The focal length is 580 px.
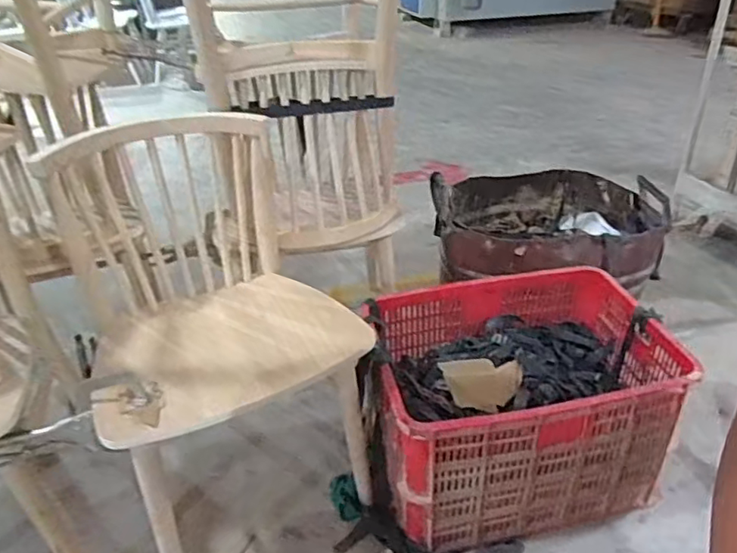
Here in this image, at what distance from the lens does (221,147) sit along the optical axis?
47.50 inches

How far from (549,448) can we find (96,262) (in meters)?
0.984

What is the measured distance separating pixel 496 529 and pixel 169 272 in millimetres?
904

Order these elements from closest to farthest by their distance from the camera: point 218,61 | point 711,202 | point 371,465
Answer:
point 218,61
point 371,465
point 711,202

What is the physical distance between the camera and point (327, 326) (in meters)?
1.088

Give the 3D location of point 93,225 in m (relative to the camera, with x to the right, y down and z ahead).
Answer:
(-0.585, -0.108, 1.266)

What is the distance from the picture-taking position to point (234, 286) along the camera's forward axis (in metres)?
1.294

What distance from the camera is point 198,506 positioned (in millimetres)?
1275

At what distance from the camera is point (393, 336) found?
1.410 meters

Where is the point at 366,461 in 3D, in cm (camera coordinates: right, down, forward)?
(-0.3, 40.7, 129.1)

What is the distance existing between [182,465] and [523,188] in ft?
4.218

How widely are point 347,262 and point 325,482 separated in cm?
93.8

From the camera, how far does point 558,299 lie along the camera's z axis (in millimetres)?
1452

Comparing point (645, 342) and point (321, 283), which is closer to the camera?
point (645, 342)

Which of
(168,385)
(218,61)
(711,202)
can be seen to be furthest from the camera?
(711,202)

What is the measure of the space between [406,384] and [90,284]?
677mm

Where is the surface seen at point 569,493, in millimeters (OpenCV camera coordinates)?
(413, 446, 1187)

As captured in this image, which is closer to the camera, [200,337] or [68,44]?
[200,337]

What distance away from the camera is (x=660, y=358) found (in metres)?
1.210

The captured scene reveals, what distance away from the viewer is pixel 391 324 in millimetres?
1400

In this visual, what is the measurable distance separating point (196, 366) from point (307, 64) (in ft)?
2.173

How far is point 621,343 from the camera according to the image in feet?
4.424

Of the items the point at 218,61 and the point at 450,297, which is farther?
the point at 450,297
